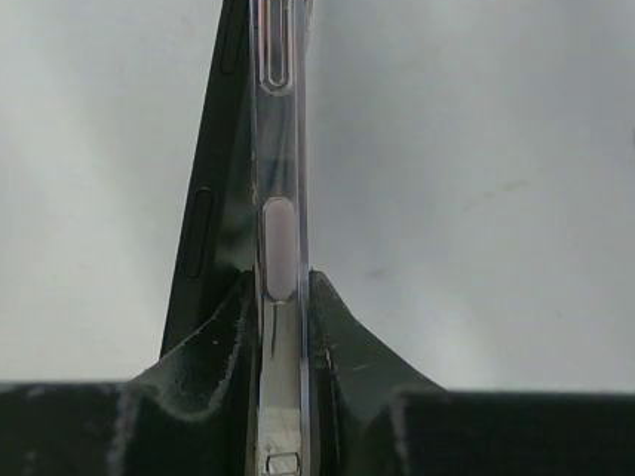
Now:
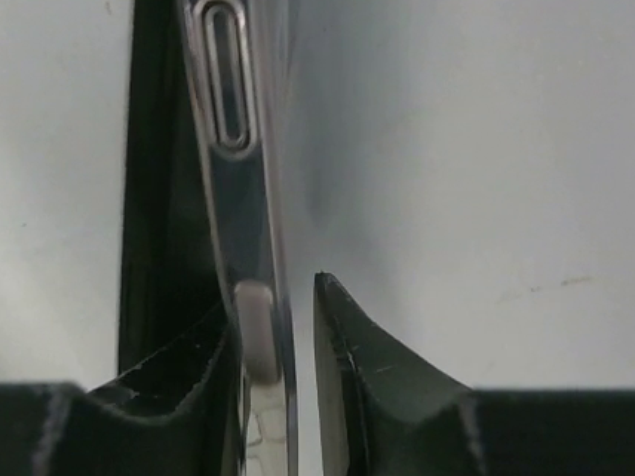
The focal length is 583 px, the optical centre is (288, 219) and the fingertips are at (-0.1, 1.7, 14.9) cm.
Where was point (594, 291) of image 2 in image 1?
[530, 191]
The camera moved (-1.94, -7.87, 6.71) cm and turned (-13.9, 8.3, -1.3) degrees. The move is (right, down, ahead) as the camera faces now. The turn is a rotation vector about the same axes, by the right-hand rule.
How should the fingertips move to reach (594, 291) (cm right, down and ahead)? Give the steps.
Same point in image 1: (530, 191)
Lens distortion: small
Without the rotation = (530, 191) rotated by (13.9, -8.3, 1.3) degrees = (445, 54)
Parallax in y = 54 − 291 = -237 px
Pixels from centre = 54 − 219 = -165 px
Depth = (focal length × move down − pixels from centre × move ahead) / parallax = (583 × (-7.87) − (-165) × 6.71) / (-237) = (-4588.21 − (-1107.15)) / (-237) = -3481.06 / (-237) = 14.7 cm
Right of the camera = (x − centre x) × depth / focal length = (594 − 288) × 14.7 / 583 = 7.7 cm
Down from the camera = (y − centre y) × depth / focal length = (291 − 219) × 14.7 / 583 = 1.8 cm
From the fingertips = (right, down, depth) − fingertips = (7.7, 1.8, 14.7) − (-0.1, 1.7, 14.9) = (7.8, 0.1, -0.2) cm
Would closing now pinch that exact spot? no
